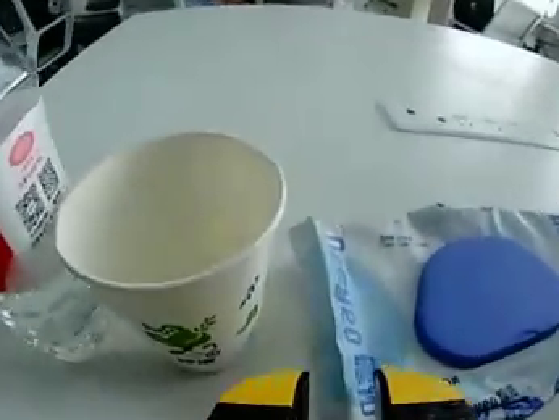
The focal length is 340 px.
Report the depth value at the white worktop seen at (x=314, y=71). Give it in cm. 38.8
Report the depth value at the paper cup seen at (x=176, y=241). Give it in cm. 14.3
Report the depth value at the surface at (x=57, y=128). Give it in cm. 29.7
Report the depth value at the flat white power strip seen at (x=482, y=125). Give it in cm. 32.2
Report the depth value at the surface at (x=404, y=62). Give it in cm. 45.1
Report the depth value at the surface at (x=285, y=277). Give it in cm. 17.8
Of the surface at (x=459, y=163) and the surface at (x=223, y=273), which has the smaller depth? surface at (x=223, y=273)
